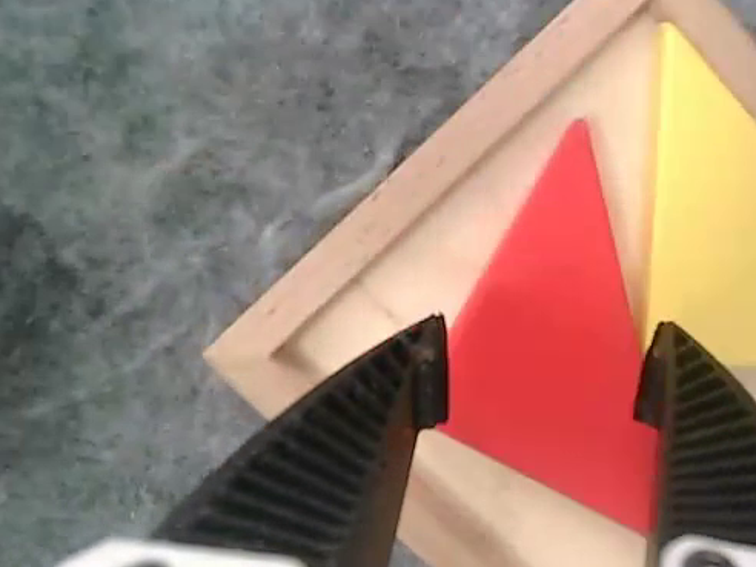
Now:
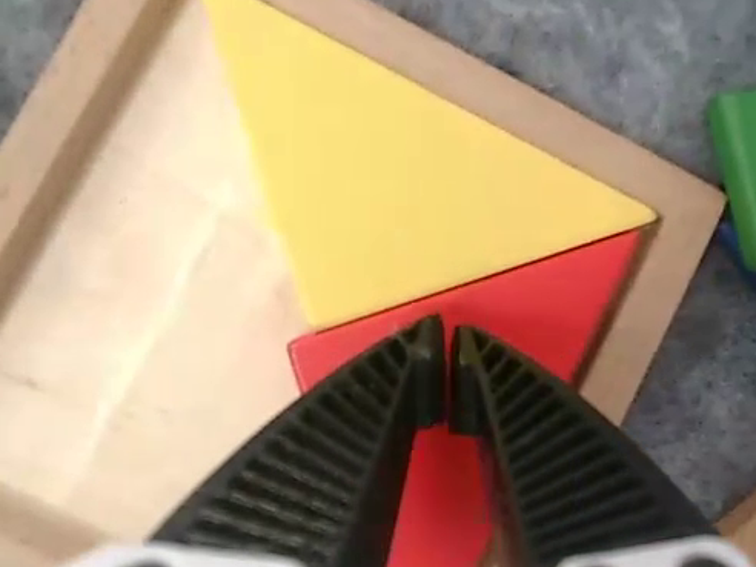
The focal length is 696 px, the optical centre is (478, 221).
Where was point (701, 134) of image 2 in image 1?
out of view
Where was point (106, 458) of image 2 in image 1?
hidden
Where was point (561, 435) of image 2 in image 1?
on the gripper
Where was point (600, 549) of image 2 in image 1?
on the gripper
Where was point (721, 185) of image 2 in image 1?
out of view
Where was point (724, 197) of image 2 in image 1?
out of view
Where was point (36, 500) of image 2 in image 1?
hidden
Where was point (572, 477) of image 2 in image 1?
on the gripper
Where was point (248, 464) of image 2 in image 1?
on the gripper
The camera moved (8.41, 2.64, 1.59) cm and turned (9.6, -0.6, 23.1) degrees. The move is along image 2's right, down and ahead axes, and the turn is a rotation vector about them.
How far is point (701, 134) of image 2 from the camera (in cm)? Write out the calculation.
Same point in image 1: out of view, so can't triangulate
Estimated depth: about 14.4 cm
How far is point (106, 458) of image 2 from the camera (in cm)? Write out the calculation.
Same point in image 1: hidden, so can't triangulate
Estimated depth: about 13.1 cm
